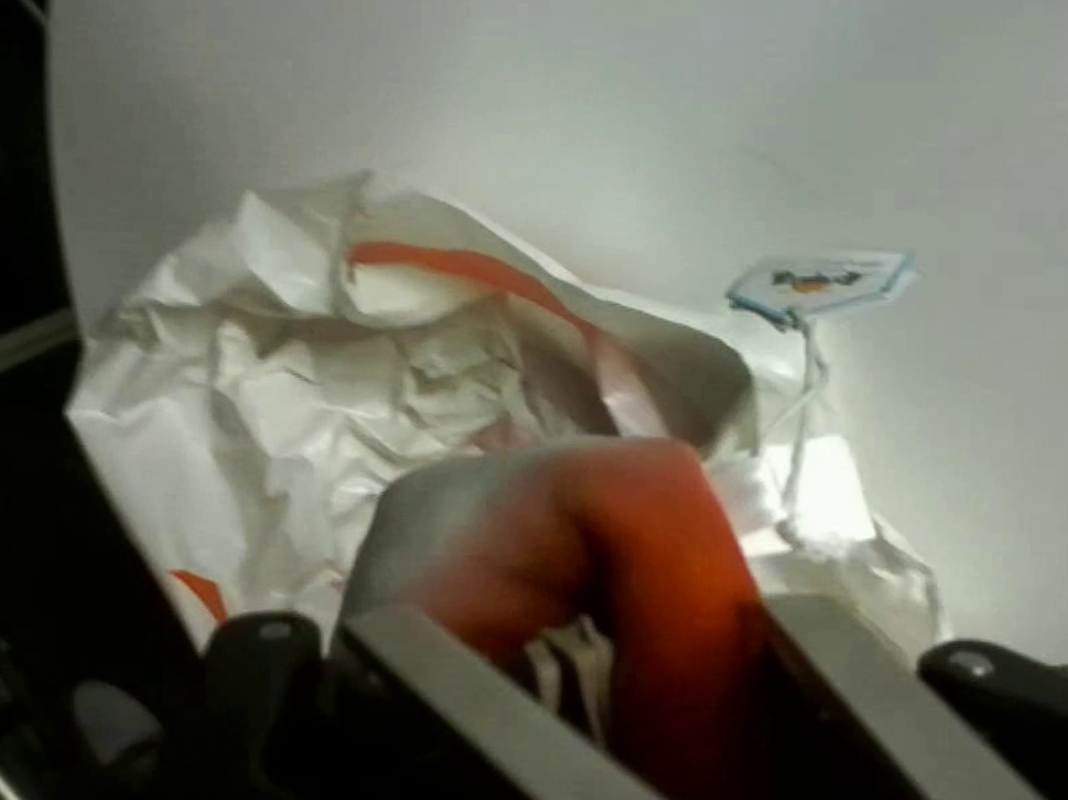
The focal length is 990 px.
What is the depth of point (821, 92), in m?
0.326
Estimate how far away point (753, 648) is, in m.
0.129
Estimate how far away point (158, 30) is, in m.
0.466
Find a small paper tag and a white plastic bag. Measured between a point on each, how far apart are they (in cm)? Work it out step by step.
Small paper tag: at (853, 268), depth: about 34.4 cm
White plastic bag: at (351, 342), depth: about 43.6 cm
Gap in the image plane: about 18.8 cm
Depth gap = 43.6 - 34.4 = 9.2 cm
Distance = sqrt(gap in the image plane^2 + depth gap^2) = sqrt(18.8^2 + 9.2^2) = 20.9 cm
